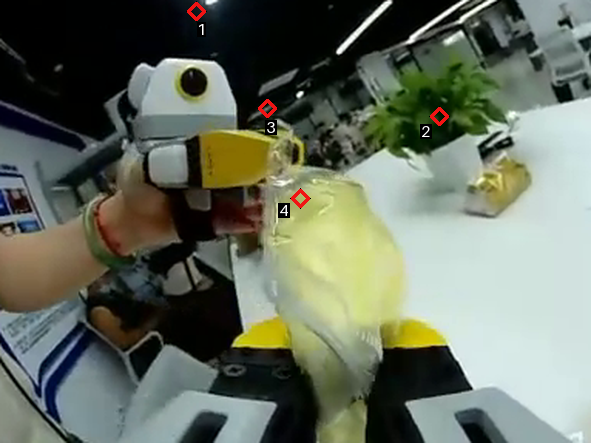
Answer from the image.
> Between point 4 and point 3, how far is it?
The distance is about 6.06 meters.
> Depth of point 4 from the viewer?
About 0.11 meters.
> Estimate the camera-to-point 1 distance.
Somewhere near 2.78 meters.
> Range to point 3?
5.79 meters, roughly.
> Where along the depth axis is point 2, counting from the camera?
Around 0.67 meters.
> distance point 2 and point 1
approx 3.17 meters
